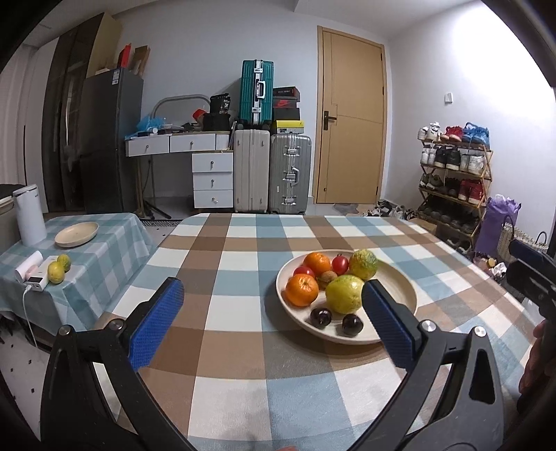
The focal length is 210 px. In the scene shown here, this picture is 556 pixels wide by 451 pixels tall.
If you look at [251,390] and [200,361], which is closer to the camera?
[251,390]

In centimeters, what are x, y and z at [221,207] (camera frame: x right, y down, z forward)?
(-45.1, -8.1, 188.2)

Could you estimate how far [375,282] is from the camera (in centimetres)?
9.9

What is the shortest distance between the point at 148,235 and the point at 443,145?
2187mm

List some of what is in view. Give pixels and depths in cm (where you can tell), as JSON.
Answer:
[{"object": "shoe rack", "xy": [452, 187], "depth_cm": 127.6}, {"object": "low side table", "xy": [87, 257]}]

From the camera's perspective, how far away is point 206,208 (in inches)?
75.83

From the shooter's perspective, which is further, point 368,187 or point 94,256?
point 368,187

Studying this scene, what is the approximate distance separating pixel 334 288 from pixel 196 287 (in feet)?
0.631

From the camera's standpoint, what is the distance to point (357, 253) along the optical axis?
1.019ft

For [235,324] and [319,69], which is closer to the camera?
[235,324]

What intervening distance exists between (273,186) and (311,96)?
47.56 inches

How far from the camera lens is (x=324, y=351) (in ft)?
0.629

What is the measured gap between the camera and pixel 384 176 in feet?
8.383

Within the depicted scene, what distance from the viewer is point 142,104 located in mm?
1828

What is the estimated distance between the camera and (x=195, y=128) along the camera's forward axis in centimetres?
179.6

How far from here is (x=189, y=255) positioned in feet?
1.219

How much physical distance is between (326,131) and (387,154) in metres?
0.948

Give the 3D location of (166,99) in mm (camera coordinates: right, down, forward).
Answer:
(-1128, -1258, 1829)
